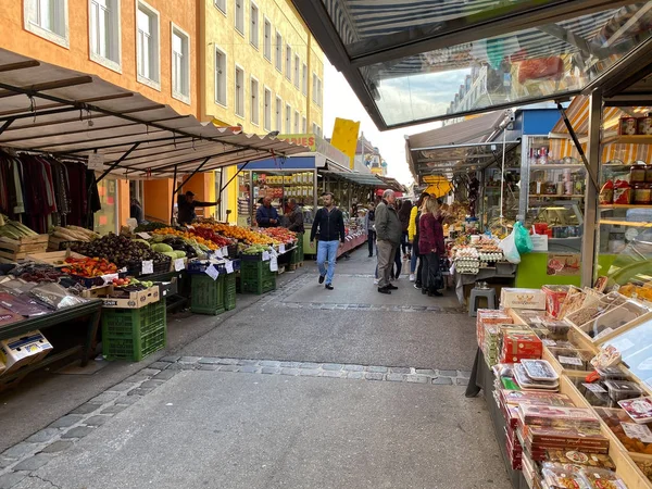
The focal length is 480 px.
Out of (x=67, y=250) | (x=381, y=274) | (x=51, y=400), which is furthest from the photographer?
(x=381, y=274)

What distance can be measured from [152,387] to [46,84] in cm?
307

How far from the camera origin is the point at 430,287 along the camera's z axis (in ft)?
30.5

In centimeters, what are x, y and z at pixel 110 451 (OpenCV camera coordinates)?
(-156, 149, 349)

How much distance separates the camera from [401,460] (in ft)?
11.0

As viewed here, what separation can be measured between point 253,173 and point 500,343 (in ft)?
44.6

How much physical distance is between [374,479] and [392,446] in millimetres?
478

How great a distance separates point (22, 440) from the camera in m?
3.66

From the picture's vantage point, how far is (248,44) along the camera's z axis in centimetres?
2142

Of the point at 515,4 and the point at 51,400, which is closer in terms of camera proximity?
the point at 515,4

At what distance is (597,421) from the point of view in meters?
2.43

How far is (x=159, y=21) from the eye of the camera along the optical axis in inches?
584

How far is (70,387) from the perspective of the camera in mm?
4699

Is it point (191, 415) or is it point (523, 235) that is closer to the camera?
point (191, 415)

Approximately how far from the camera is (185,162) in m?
10.7

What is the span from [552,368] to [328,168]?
41.6ft

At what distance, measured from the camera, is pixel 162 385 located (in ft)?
15.6

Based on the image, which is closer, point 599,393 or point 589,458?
point 589,458

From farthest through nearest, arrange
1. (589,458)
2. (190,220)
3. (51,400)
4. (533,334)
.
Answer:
1. (190,220)
2. (51,400)
3. (533,334)
4. (589,458)

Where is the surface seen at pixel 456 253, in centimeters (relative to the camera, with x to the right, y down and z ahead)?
(209, 15, 773)

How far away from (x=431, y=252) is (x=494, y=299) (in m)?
1.73

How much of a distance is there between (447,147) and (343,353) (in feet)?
16.2

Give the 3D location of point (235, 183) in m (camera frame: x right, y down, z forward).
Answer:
(-3.85, -2.61, 20.52)
